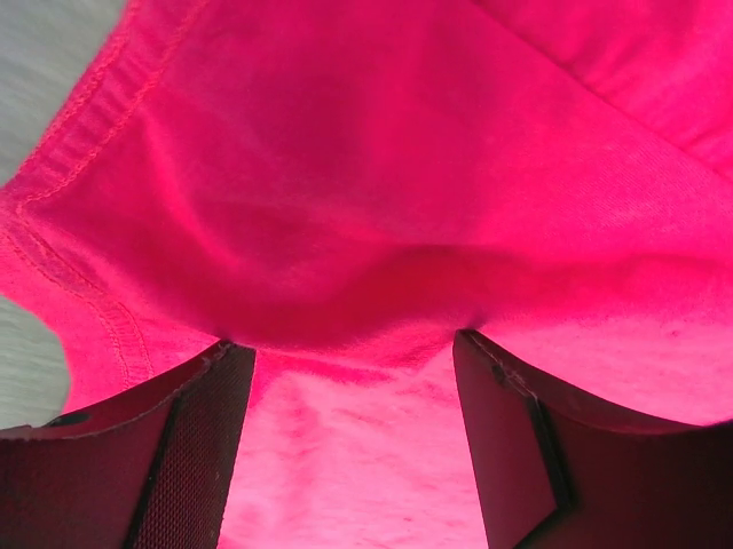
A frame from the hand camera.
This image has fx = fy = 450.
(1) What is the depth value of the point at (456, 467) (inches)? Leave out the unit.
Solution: 8.0
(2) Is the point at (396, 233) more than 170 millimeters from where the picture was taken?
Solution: Nope
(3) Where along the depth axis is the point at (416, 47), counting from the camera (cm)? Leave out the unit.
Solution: 9.2
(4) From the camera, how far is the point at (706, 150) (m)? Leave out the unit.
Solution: 0.109
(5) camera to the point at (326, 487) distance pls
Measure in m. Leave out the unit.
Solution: 0.215
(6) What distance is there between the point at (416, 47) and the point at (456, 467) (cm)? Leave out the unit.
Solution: 17.7
